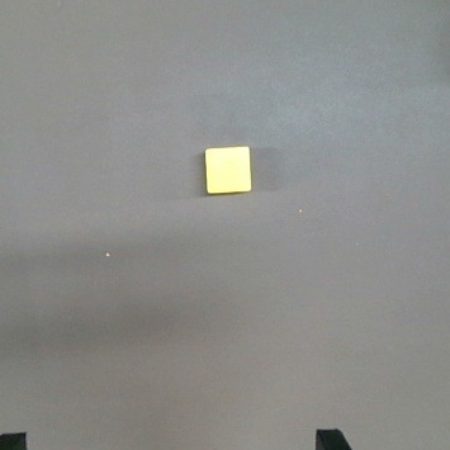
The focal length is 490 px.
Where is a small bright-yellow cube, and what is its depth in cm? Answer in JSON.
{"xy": [228, 167], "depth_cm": 56.1}
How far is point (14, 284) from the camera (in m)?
0.634
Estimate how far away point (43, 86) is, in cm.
58.2
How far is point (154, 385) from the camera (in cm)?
65.5
